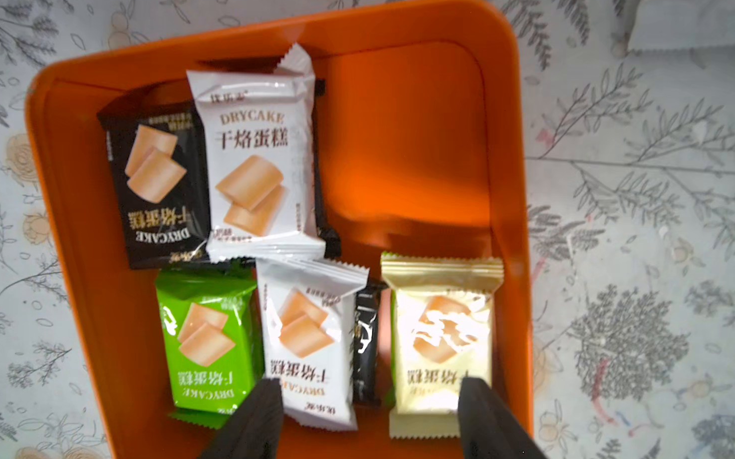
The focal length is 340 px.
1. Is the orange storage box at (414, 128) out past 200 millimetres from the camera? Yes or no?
No.
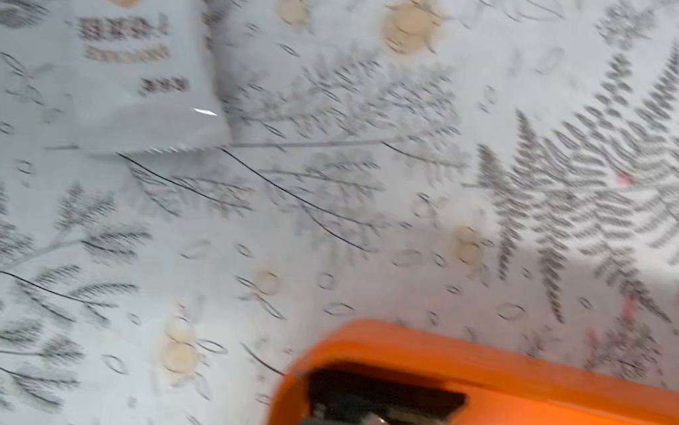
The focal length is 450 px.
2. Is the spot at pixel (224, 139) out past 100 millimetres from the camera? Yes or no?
Yes.
